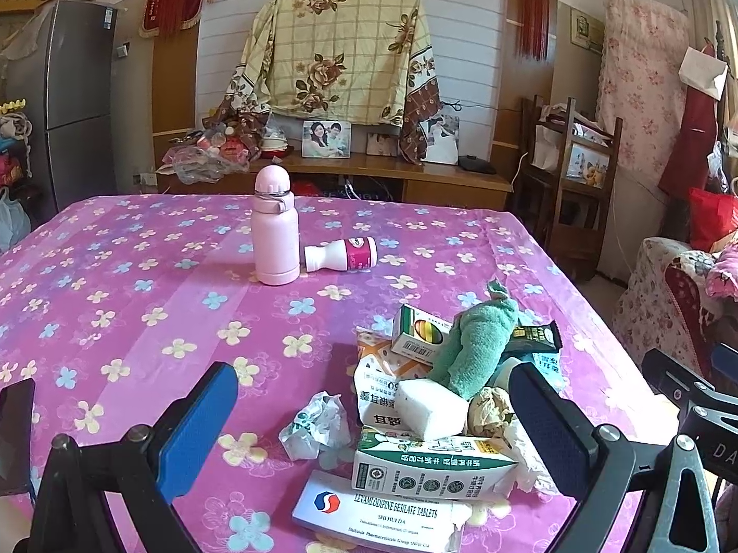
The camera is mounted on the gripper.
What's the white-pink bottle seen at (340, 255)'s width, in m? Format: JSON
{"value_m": 0.049}
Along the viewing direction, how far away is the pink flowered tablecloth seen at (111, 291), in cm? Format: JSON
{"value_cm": 39.5}
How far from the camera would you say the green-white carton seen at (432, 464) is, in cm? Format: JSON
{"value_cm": 18.7}
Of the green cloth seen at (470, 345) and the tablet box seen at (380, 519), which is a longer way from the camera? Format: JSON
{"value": "green cloth"}
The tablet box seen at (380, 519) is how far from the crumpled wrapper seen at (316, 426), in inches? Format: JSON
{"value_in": 3.7}
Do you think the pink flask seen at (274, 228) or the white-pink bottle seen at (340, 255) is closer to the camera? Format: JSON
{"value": "pink flask"}
